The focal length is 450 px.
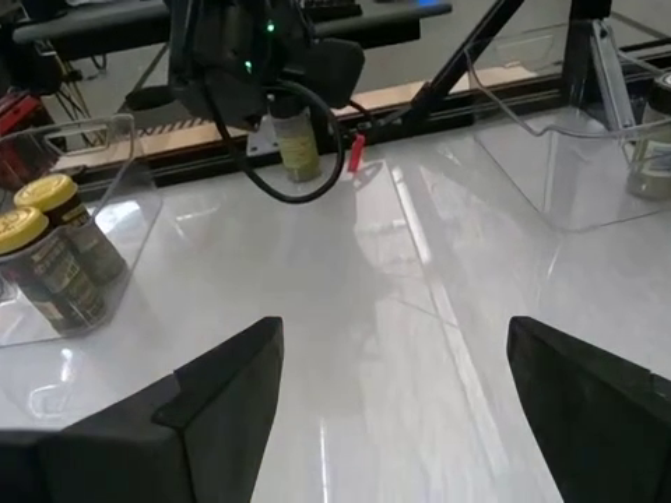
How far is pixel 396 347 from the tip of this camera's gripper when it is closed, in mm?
245

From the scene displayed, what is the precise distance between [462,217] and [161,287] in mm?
305

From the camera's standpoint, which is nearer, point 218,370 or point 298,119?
point 218,370

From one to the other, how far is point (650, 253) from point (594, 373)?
1.223 feet

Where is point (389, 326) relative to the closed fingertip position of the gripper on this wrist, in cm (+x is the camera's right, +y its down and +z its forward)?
(2.8, 4.0, 25.4)

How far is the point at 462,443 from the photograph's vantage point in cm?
28.0

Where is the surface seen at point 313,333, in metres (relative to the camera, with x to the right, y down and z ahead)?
(-0.017, 0.067, 0.371)

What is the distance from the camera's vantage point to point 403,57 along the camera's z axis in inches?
35.53

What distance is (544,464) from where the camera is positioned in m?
0.261

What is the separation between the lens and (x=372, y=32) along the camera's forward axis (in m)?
0.863

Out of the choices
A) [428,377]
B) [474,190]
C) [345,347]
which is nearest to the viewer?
[428,377]

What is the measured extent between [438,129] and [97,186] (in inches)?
17.91

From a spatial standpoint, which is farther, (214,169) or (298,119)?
(214,169)

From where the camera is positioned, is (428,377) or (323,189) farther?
(323,189)

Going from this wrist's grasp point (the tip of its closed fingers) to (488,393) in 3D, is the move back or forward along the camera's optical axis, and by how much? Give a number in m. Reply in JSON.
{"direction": "forward", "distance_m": 0.193}

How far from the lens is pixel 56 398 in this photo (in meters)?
0.368

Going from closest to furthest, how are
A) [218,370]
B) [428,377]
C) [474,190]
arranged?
[218,370] < [428,377] < [474,190]

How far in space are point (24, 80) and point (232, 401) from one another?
3.964 m

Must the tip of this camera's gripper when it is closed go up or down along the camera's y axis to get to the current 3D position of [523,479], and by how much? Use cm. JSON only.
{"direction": "down", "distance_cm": 11.4}

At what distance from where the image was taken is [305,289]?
1.349 feet

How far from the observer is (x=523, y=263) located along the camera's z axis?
387 millimetres

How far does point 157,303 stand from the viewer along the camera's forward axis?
0.431m

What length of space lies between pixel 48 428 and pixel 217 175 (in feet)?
1.134

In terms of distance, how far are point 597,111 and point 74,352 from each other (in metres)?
0.632

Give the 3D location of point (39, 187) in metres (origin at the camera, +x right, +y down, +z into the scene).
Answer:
(-0.261, -0.056, 0.410)

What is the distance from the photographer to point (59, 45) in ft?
2.762

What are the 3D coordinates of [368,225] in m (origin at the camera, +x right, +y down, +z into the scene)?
(0.034, -0.026, 0.465)
